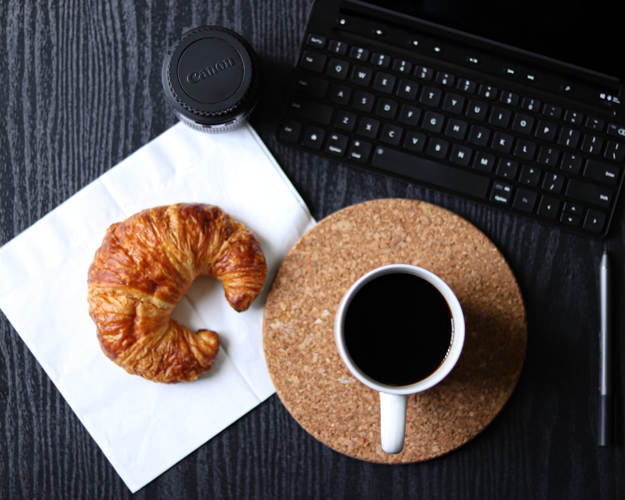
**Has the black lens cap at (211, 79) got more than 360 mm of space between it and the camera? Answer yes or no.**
Yes

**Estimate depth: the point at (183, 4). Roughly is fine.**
640 mm

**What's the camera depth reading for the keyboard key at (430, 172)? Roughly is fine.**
630 mm

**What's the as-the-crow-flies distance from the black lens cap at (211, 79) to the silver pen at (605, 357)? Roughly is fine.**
342 mm

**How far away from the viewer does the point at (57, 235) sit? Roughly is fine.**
627 mm

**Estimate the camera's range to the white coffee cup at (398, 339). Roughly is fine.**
588 mm

